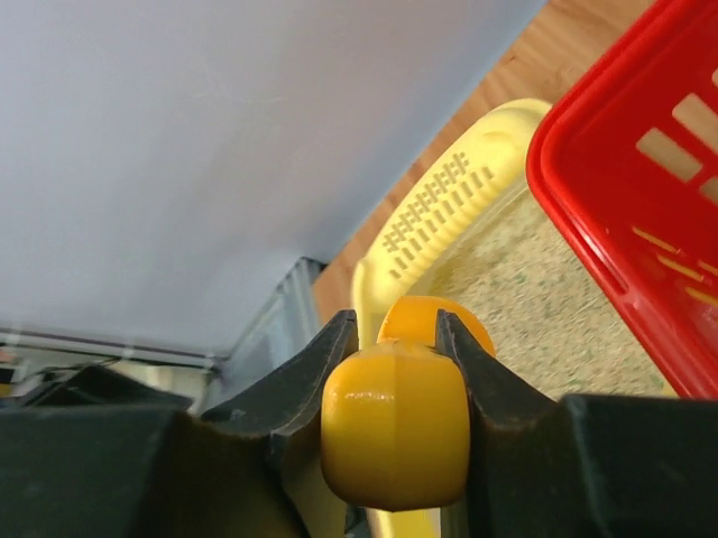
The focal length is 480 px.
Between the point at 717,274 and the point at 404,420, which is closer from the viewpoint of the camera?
the point at 404,420

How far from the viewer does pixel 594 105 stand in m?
0.164

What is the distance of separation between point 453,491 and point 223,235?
2.257 feet

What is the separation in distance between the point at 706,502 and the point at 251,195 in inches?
27.18

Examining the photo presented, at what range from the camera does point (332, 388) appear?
0.279 ft

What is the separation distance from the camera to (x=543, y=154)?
171mm

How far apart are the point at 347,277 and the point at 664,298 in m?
0.572

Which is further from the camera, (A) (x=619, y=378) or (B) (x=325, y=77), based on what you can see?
(B) (x=325, y=77)

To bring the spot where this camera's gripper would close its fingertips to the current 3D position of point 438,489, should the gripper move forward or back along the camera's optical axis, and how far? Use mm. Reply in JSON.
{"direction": "back", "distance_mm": 70}

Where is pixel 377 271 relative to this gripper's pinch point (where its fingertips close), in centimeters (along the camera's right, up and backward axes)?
(1.5, 1.4, -33.4)

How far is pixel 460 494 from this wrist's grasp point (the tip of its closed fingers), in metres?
0.074

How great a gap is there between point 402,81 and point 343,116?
8.6 cm

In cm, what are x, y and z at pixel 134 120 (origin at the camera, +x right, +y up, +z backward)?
(-25.8, 17.2, -57.1)

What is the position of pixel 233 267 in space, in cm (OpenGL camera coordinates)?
(-19.7, 0.3, -78.0)

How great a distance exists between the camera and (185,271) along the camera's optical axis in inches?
30.08

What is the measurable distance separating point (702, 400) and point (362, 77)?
0.609 metres

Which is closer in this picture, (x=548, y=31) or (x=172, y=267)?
(x=548, y=31)

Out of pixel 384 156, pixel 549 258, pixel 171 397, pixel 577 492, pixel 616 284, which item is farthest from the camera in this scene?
pixel 384 156

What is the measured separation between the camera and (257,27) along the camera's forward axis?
1.714ft

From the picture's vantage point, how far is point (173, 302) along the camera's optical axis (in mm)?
805

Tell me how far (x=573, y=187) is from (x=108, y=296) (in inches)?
29.80

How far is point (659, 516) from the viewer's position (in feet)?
0.094

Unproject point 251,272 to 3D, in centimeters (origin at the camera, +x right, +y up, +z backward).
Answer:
(-17.2, -0.6, -79.9)

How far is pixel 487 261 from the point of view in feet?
1.590

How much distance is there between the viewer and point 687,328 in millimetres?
124

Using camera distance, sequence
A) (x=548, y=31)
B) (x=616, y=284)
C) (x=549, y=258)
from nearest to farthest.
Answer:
(x=616, y=284) → (x=549, y=258) → (x=548, y=31)

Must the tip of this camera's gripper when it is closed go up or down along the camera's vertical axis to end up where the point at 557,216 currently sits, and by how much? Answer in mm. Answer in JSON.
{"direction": "up", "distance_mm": 35}
